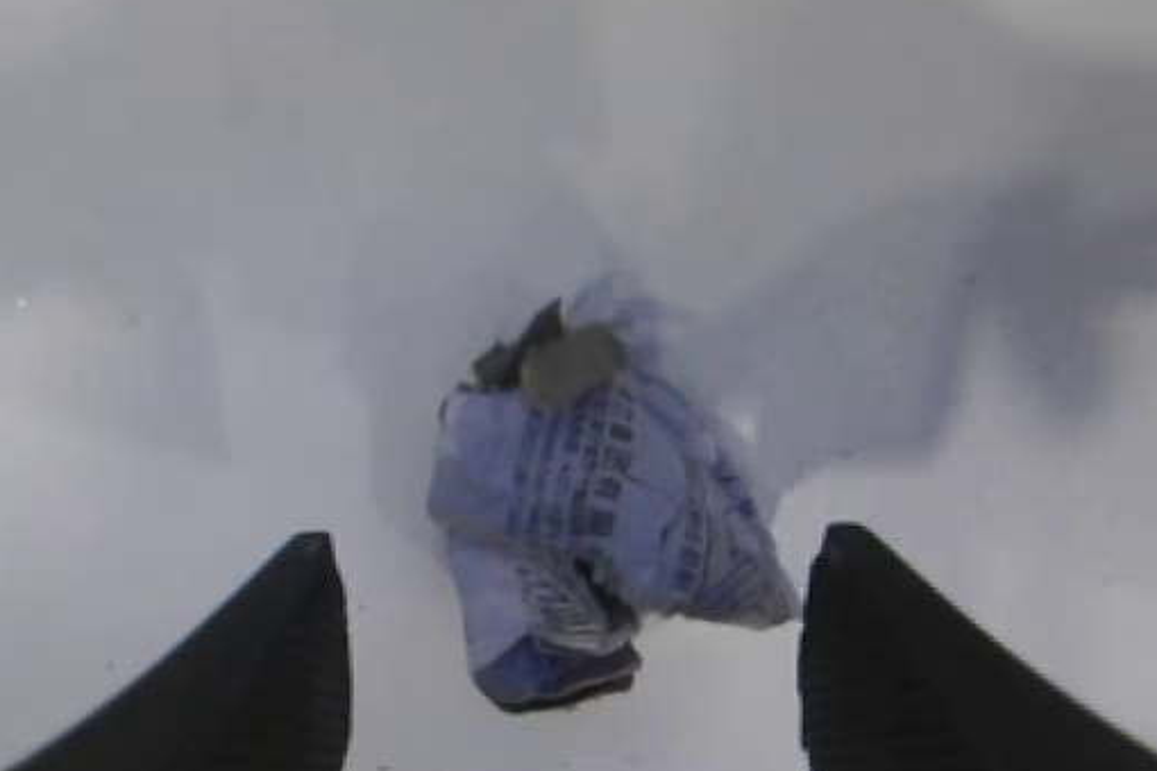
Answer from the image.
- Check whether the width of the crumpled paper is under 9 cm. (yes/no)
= Yes
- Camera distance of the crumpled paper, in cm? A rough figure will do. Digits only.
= 12
